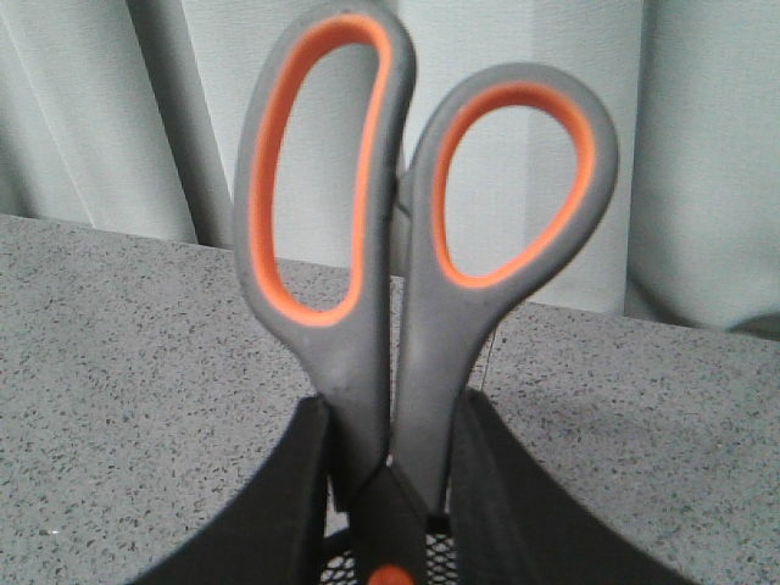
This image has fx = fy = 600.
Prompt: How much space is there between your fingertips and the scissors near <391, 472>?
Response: Approximately 0.010 m.

